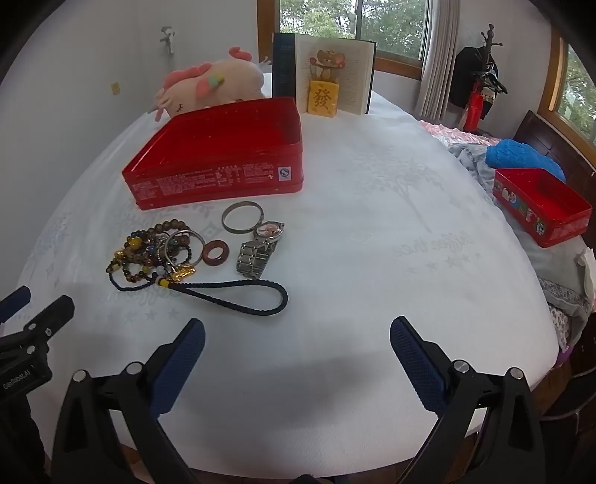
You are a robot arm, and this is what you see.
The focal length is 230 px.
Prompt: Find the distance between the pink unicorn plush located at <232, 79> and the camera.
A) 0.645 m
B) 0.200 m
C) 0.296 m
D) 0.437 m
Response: D) 0.437 m

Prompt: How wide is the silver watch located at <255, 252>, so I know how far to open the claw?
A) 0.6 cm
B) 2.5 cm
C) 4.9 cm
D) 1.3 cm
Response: B) 2.5 cm

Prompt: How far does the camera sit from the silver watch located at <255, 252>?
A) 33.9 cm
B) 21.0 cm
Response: B) 21.0 cm

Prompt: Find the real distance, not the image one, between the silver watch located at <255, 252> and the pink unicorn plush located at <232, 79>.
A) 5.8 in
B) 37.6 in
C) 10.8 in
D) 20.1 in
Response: D) 20.1 in

